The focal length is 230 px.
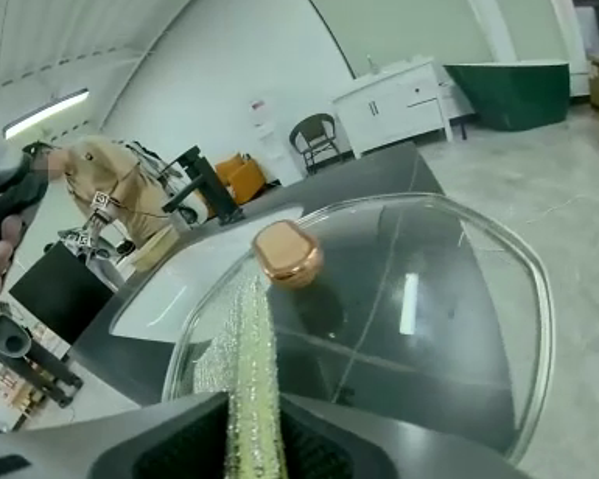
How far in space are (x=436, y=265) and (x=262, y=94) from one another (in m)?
3.306

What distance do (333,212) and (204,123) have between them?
3646 millimetres

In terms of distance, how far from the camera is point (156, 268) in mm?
543

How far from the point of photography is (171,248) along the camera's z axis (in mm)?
615

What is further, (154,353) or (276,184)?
(276,184)

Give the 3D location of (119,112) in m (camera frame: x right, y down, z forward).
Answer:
(-3.039, -2.421, 3.202)

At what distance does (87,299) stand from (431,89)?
3017 millimetres

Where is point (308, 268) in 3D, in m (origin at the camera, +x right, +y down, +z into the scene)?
(0.005, 0.015, 0.126)

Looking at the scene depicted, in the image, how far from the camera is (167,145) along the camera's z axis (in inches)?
137.65

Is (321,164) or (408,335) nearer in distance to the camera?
(408,335)

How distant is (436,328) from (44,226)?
483.0 cm

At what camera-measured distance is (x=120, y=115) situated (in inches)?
127.69

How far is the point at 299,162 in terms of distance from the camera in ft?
10.176

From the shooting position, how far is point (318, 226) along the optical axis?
11.47 inches

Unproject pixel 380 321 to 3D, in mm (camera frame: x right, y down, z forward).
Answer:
(59, 56, 159)

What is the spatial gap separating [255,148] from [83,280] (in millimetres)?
2919

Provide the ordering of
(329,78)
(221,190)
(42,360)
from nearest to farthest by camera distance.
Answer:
(221,190) → (42,360) → (329,78)

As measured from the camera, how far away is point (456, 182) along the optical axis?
1.592 metres

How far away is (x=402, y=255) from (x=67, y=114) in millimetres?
4753

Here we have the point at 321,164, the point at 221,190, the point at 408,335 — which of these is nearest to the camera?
the point at 408,335

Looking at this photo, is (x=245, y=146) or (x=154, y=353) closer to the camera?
(x=154, y=353)

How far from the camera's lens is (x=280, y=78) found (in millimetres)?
2675

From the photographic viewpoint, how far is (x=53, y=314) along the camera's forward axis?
656 millimetres
